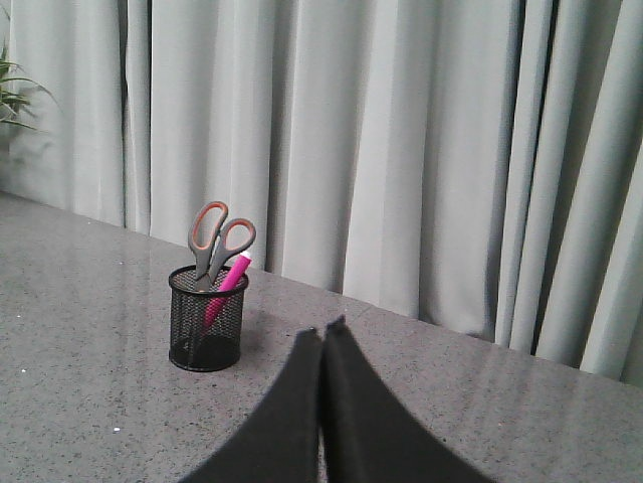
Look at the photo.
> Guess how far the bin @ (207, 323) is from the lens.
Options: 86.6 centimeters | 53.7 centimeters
53.7 centimeters
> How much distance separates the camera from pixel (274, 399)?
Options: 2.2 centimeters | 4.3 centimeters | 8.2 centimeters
8.2 centimeters
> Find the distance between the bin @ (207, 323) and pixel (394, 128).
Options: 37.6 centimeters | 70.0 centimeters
37.6 centimeters
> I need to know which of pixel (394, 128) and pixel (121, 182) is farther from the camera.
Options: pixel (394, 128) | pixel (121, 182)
pixel (121, 182)
